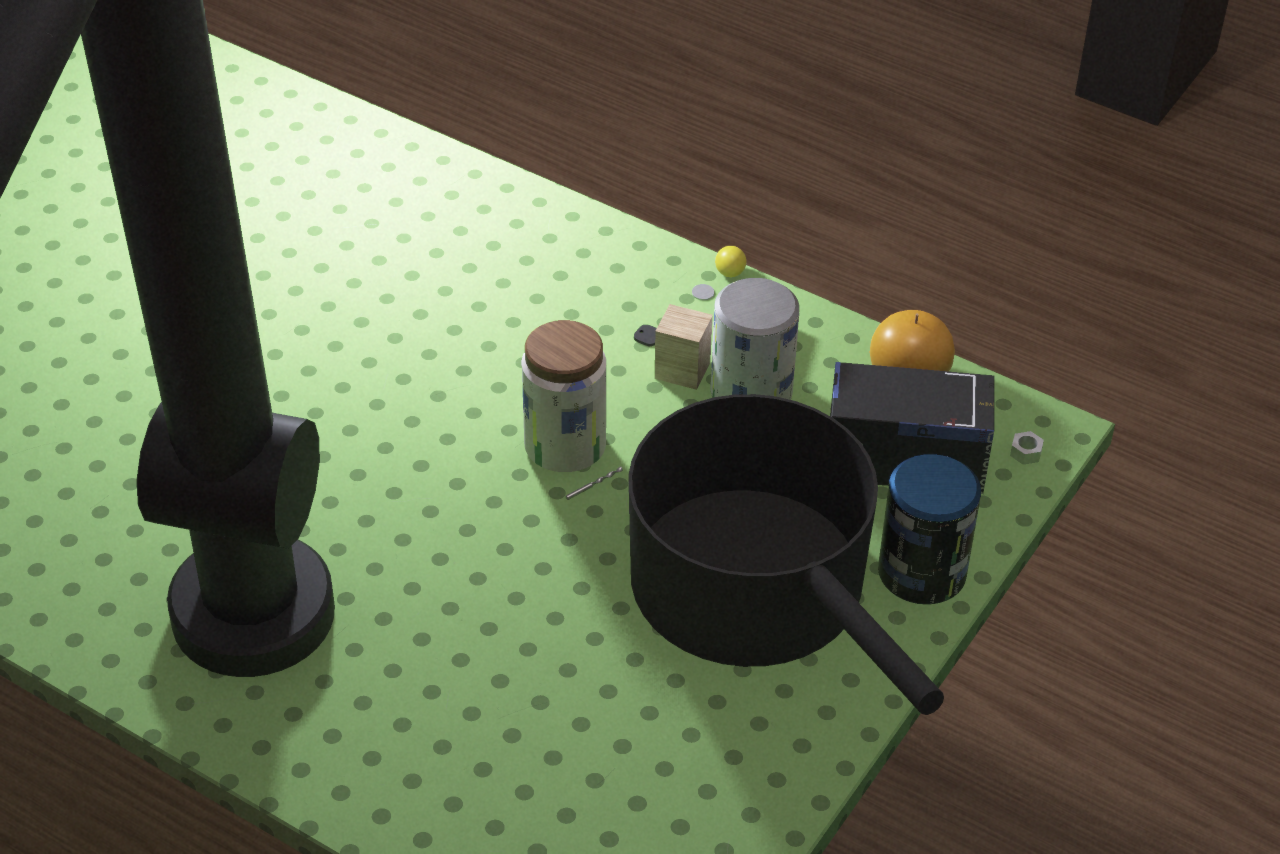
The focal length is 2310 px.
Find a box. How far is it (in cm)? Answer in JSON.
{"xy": [916, 414], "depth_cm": 195.4}
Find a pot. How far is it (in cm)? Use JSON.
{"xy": [758, 518], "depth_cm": 197.0}
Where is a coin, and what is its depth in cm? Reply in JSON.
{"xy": [703, 292], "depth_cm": 217.4}
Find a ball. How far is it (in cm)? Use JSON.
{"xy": [730, 261], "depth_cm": 217.1}
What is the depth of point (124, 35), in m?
1.411
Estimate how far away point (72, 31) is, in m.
1.302
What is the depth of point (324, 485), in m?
1.996
